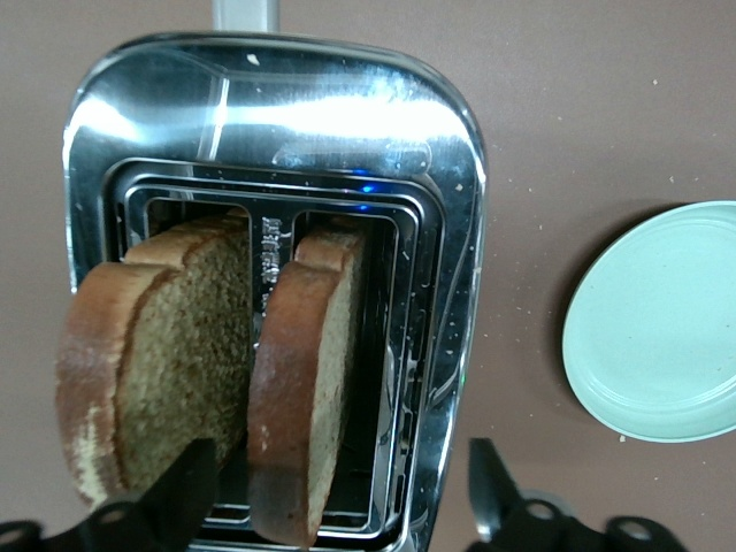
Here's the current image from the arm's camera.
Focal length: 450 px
Q1. I'd like the distance from the camera to the toaster at pixel 443,230. Answer in cm. Reply in plain English.
A1. The range from the camera to the toaster at pixel 443,230 is 15.4 cm.

Q2. What is the direct line distance between the toaster at pixel 443,230 and the spot at pixel 2,140? Answer in cm. Reply in plain English.
A2. A straight line from the toaster at pixel 443,230 to the spot at pixel 2,140 would be 34.4 cm long.

Q3. At what distance from the camera does the spot at pixel 153,305 appear? Answer in cm. Reply in plain English.
A3. In this image, the depth of the spot at pixel 153,305 is roughly 13.3 cm.

Q4. Need depth of the spot at pixel 565,474 from the camera. Answer in cm. Reply in plain English.
A4. The spot at pixel 565,474 sits 40.4 cm from the camera.

Q5. Is the spot at pixel 85,240 or the spot at pixel 130,386 the nearer one? Reply in plain English.
A5. In this photo, of the spot at pixel 85,240 and the spot at pixel 130,386, the one closer to the camera is the spot at pixel 130,386.

